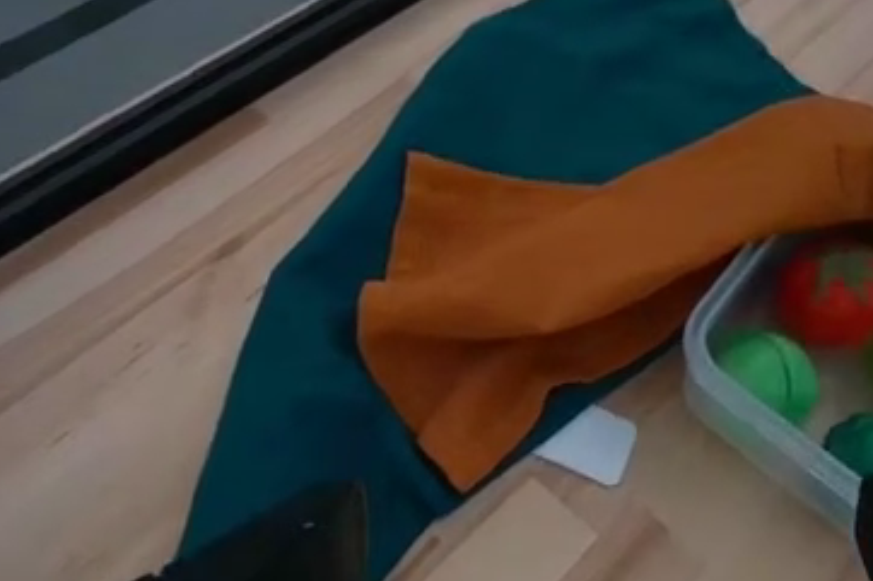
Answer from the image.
Turn the photo upside down with a half-turn. Is the small white card seen at [592, 444] then to the left or right of the red tomato seen at [838, 300]? Answer in JSON.
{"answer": "right"}
If the red tomato seen at [838, 300] got shoved toward the small white card seen at [592, 444], would it move to the right from the camera's view? Answer in JSON.
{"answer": "no"}
Treated as a south-up map, would the small white card seen at [592, 444] lie to the south of the red tomato seen at [838, 300]? Answer in JSON.
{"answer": "no"}
